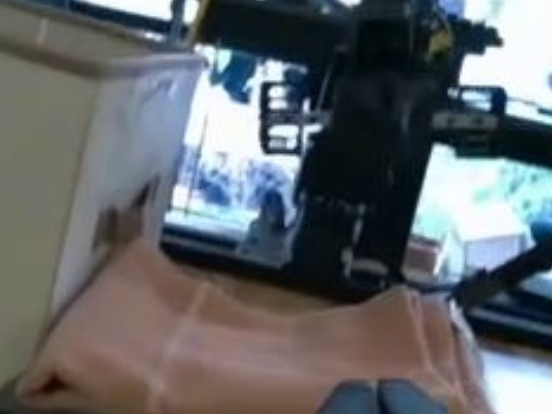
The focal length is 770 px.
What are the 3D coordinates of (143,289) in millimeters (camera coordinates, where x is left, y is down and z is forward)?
(83, 52, 477)

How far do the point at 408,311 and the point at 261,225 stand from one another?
1.311ft

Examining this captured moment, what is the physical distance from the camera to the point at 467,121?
60.7cm

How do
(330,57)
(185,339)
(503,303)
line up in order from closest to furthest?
(185,339)
(330,57)
(503,303)

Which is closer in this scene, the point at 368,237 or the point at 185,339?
the point at 185,339

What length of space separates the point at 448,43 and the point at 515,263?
260 millimetres

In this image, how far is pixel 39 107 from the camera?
38.6cm

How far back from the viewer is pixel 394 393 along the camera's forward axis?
0.307 feet

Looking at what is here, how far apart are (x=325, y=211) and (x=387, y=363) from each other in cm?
33.5

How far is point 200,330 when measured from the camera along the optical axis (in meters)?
0.461

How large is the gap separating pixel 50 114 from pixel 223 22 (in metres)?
0.297

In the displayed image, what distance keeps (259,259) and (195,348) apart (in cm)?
35.9

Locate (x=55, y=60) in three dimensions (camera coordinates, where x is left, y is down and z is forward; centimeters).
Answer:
(10.7, -7.0, 38.1)

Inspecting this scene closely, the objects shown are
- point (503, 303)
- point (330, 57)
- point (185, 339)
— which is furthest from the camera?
point (503, 303)

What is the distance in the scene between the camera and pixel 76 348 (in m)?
0.373

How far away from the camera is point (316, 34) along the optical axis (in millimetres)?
640

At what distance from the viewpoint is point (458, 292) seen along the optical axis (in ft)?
2.553

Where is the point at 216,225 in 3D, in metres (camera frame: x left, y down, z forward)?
(0.066, 0.023, 0.857)

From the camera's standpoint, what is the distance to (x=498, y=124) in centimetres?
60.7

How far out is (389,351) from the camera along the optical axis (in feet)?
1.458

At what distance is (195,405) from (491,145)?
35.5 centimetres
